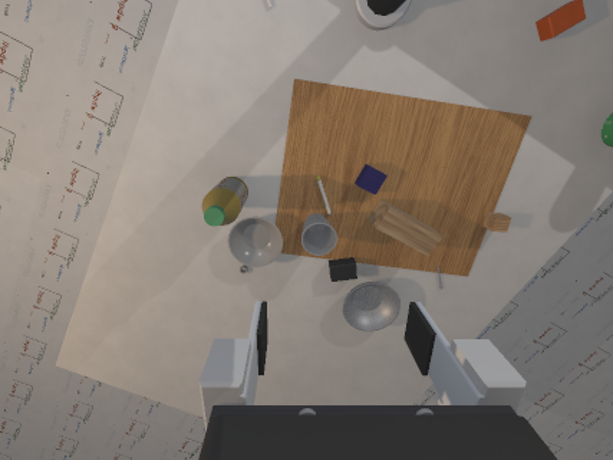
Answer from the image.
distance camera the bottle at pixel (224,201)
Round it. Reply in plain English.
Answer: I'd estimate 45 cm.
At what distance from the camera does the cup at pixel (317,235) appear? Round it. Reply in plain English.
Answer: The camera is 60 cm from the cup at pixel (317,235).
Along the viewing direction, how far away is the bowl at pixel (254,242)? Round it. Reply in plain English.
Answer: I'd say 61 cm.
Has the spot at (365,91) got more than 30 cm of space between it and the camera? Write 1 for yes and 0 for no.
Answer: 1
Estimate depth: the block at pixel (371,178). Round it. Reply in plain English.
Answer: That's 55 cm.
